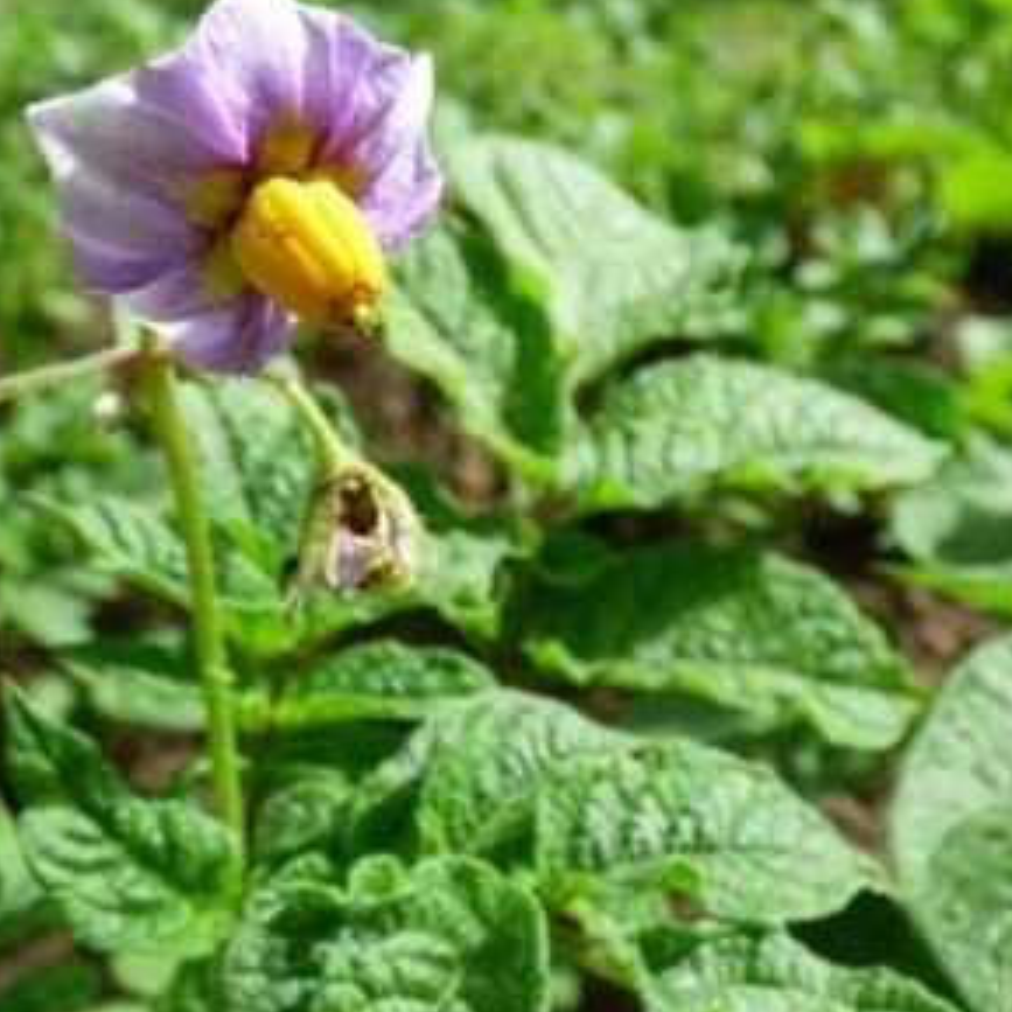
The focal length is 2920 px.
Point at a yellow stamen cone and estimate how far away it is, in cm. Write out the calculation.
Position in the image: (313, 253)
Edges: (253, 194), (376, 316)
Size in pixels = sqrt((376 - 253)^2 + (316 - 194)^2) = 173 px
Physical size ≈ 1.2 cm
Depth = focal length * physical size / size in pixels = 2920 * 1.2 / 173 = 20.3 cm
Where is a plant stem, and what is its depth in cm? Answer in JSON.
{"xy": [222, 779], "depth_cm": 22.7}
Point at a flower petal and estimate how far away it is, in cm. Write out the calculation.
Position in the image: (372, 120)
Edges: (323, 8), (411, 232)
Size in pixels = sqrt((411 - 323)^2 + (232 - 8)^2) = 241 px
Physical size ≈ 1.6 cm
Depth = focal length * physical size / size in pixels = 2920 * 1.6 / 241 = 19.4 cm
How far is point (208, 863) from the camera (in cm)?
22.3
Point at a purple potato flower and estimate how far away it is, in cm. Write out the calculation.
Position in the image: (246, 176)
Edges: (78, 278), (428, 61)
Size in pixels = sqrt((428 - 78)^2 + (278 - 61)^2) = 412 px
Physical size ≈ 2.8 cm
Depth = focal length * physical size / size in pixels = 2920 * 2.8 / 412 = 19.8 cm
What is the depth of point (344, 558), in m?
0.207
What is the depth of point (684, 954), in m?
0.217
